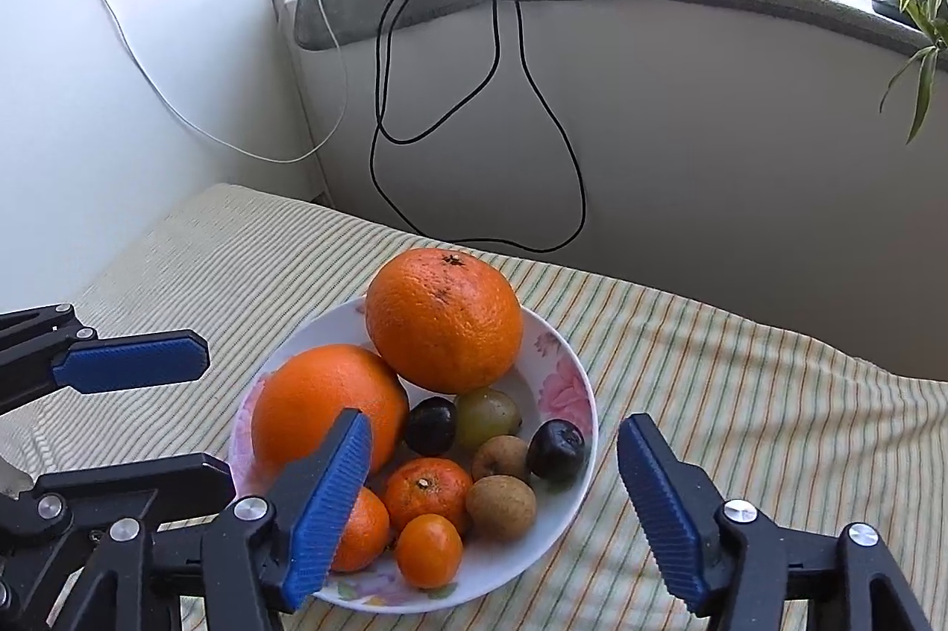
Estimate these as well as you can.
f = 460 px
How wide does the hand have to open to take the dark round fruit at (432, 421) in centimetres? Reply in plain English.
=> Side to side, the width of the dark round fruit at (432, 421) is about 2.2 cm.
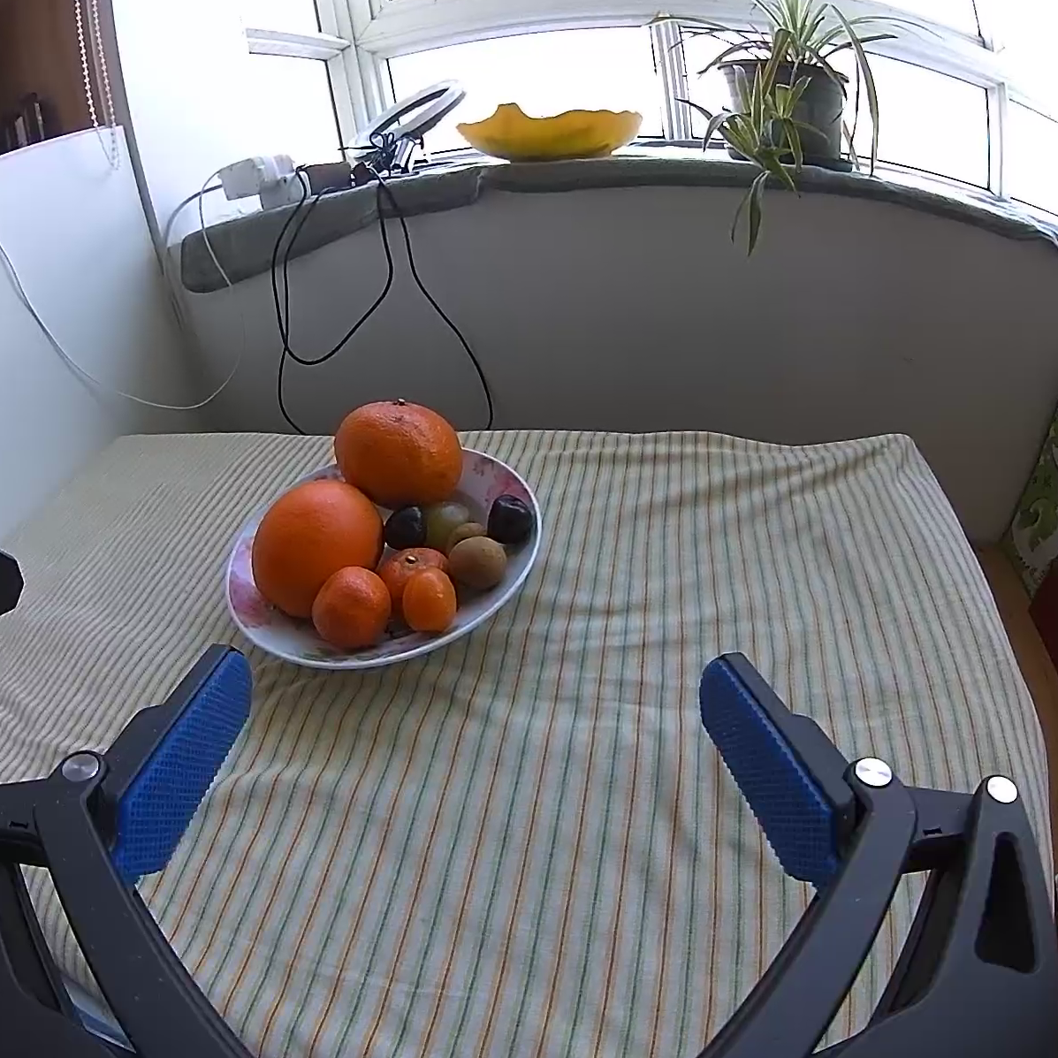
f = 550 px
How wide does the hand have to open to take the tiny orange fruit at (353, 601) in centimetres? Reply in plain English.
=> Side to side, the width of the tiny orange fruit at (353, 601) is about 3.4 cm.
